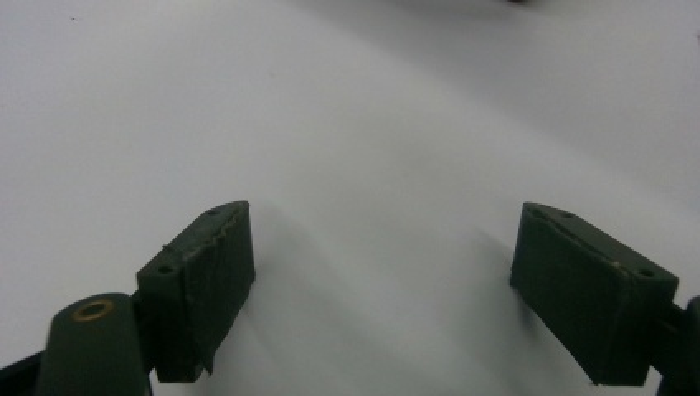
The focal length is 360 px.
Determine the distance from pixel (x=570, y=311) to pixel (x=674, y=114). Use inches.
4.5 inches.

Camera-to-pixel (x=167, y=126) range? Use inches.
5.1 inches.

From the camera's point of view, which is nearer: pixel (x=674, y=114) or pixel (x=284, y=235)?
Pixel (x=284, y=235).

